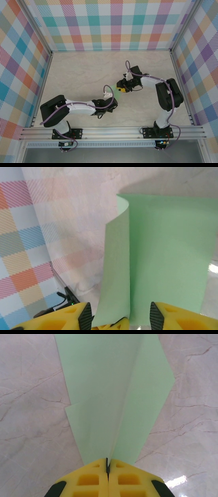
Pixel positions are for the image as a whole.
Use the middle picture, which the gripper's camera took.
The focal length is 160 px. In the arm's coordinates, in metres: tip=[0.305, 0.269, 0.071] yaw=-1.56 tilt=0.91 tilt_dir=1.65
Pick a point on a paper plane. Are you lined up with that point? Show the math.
Paper plane: at (171, 251)
Where the gripper would land if it went straight down: (181, 270)
Offset right in the picture ≈ -0.011 m
Offset up in the picture ≈ 0.013 m
Picture right, in the arm's axes = (cos(yaw), sin(yaw)) = (cos(-1.56), sin(-1.56)) = (0.011, -1.000)
Picture up, in the arm's axes = (-sin(yaw), cos(yaw)) = (1.000, 0.011)
Move = offset right * picture right + offset up * picture up = -0.011 * (0.011, -1.000) + 0.013 * (1.000, 0.011) = (0.013, 0.011) m
New position = tip + move = (0.305, 0.269) + (0.013, 0.011) = (0.318, 0.280) m
Distance to move = sqrt(0.013^2 + 0.011^2) = 0.017 m
Lined up (within 0.02 m)? 0.017 < 0.02, so yes
